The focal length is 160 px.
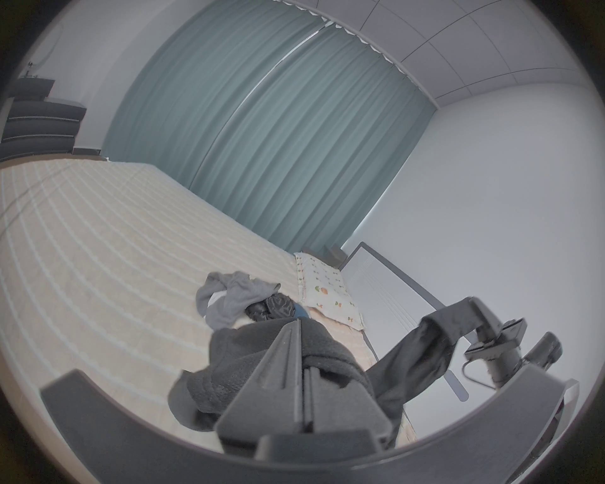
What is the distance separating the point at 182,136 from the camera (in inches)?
47.91

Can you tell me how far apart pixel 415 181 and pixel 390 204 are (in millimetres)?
318

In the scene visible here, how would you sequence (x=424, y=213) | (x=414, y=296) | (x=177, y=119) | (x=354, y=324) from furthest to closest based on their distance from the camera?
1. (x=177, y=119)
2. (x=424, y=213)
3. (x=354, y=324)
4. (x=414, y=296)

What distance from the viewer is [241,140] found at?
1321 millimetres

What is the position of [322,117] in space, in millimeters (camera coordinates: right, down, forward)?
(199, -1187, 1323)

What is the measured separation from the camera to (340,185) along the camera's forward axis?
1562mm

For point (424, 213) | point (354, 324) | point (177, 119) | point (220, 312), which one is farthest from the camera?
point (177, 119)

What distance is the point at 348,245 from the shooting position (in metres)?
1.671

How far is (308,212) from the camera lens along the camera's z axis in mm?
1609

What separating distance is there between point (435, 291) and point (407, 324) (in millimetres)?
215

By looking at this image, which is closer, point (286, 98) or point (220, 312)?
point (220, 312)

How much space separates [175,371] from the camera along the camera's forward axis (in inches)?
9.25

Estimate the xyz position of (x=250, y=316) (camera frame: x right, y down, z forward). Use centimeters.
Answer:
(-18.0, 26.2, 52.7)

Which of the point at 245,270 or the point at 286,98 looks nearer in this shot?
the point at 245,270

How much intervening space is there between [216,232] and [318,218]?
103.9 cm

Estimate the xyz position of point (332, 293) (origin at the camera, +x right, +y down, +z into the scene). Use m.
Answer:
(0.177, 0.298, 0.901)

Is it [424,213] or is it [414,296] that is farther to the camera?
[424,213]

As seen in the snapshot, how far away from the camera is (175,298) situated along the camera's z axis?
387 mm

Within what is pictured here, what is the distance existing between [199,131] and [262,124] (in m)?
0.619

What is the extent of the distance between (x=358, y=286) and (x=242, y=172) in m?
1.417

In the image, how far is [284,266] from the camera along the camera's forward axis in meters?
1.086

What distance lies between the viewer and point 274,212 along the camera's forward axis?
1570mm

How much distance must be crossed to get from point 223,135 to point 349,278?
172.2 centimetres
